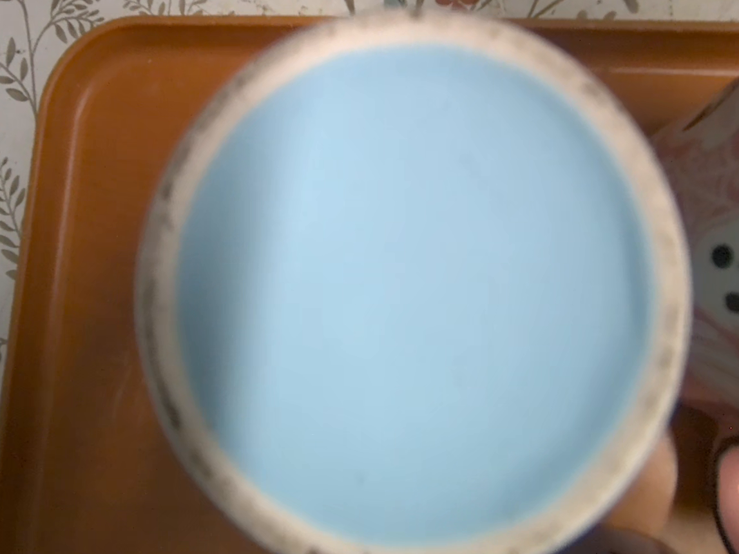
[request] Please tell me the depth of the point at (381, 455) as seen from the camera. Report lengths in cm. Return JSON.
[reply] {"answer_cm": 4.8}
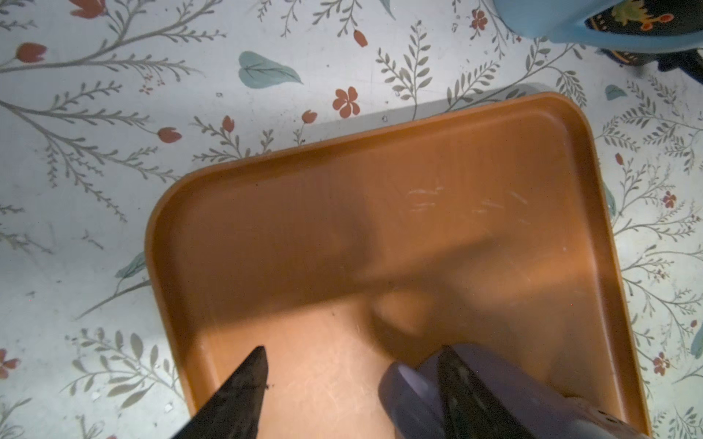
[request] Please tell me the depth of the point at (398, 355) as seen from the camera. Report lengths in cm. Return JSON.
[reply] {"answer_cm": 14.4}
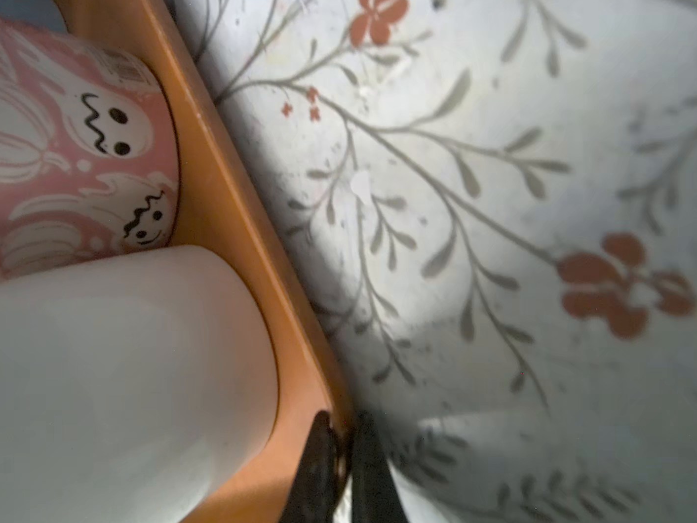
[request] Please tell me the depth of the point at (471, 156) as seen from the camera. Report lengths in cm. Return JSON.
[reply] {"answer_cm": 7.2}
